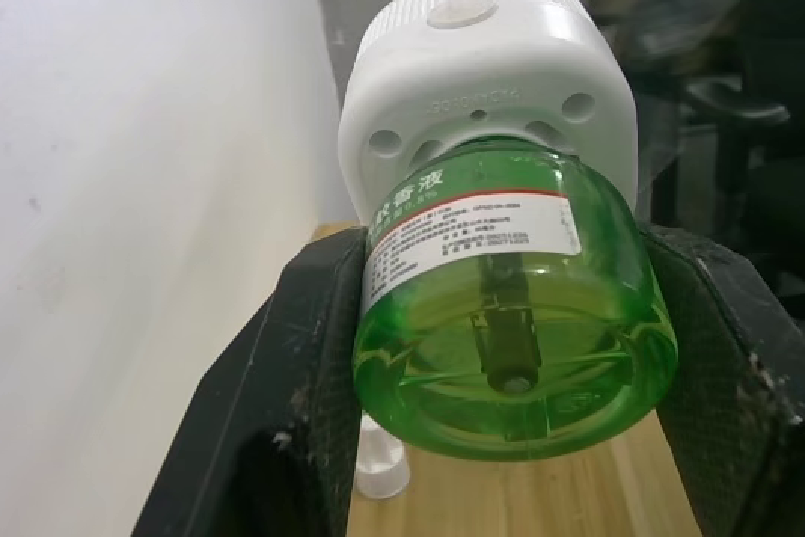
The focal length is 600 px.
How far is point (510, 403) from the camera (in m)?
0.076
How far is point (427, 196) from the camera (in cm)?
7.8
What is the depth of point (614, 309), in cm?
6.7
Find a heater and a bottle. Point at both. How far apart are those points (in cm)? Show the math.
Heater: pixel (490, 82), depth ≈ 9.3 cm
Bottle: pixel (511, 312), depth ≈ 6.7 cm
Gap across the image ≈ 3.1 cm
Depth gap = 9.3 − 6.7 = 2.6 cm
Distance = √(gap across the image² + depth gap²) = √(3.1² + 2.6²) = 4.0 cm
